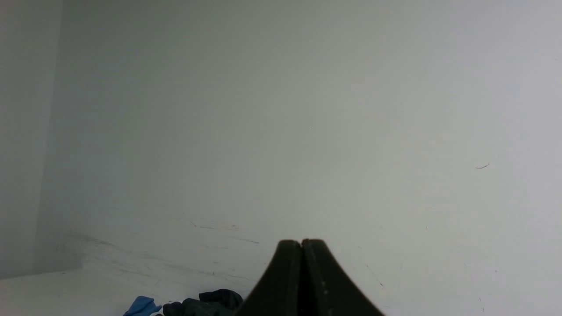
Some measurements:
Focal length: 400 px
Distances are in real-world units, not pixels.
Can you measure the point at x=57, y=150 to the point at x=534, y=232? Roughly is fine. 1.31 m
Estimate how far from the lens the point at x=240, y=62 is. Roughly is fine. 0.90 m
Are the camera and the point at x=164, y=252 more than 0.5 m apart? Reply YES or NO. YES
